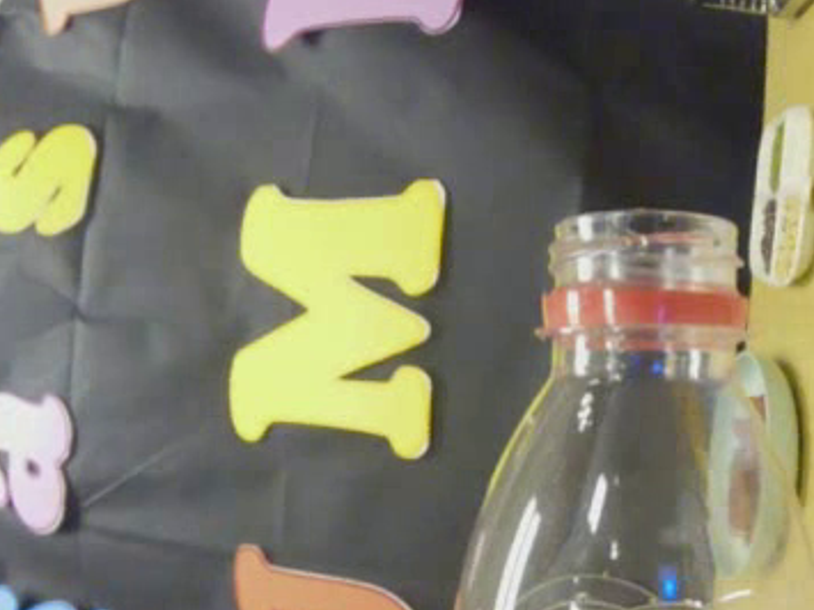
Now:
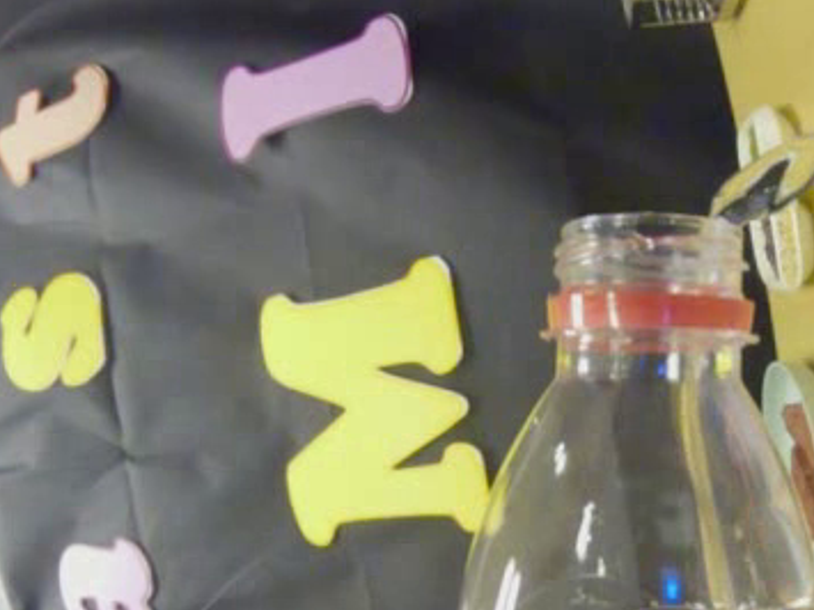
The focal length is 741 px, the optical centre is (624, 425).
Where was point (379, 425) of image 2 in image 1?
[337, 332]
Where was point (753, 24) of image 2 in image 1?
[811, 26]
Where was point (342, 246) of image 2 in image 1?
[347, 152]
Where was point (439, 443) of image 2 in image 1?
[391, 362]
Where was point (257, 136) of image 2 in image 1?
[295, 31]
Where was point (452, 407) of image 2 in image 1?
[414, 329]
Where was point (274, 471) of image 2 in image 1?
[220, 356]
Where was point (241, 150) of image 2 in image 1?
[275, 41]
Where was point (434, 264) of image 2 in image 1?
[432, 187]
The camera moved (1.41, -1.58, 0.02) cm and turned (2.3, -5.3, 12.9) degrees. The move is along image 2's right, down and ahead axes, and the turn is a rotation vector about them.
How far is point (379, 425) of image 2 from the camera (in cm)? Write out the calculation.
Match in image 1: (337, 332)
Lens distortion: too large to triangulate
Depth ≈ 84.1 cm
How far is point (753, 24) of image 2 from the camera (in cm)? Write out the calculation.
Match in image 1: (811, 26)
Lens distortion: too large to triangulate
Depth ≈ 48.9 cm
